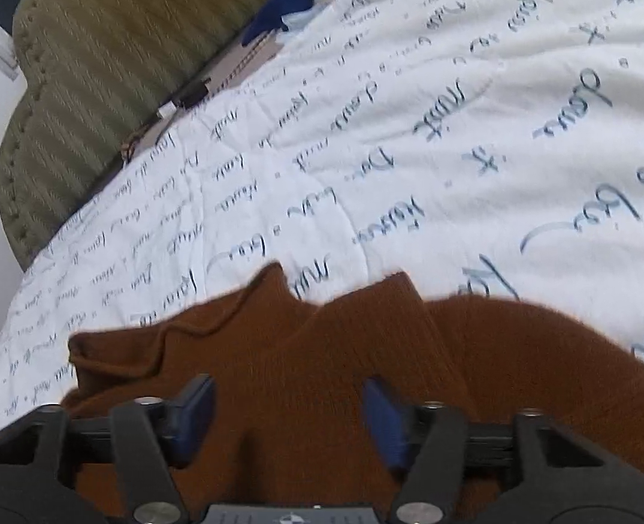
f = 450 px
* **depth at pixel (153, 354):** 26.1 cm
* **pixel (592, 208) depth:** 15.3 cm
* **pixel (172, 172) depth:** 48.1 cm
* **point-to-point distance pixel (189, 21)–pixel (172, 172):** 91.5 cm
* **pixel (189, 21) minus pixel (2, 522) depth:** 109.2 cm
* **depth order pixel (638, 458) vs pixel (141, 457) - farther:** pixel (638, 458)
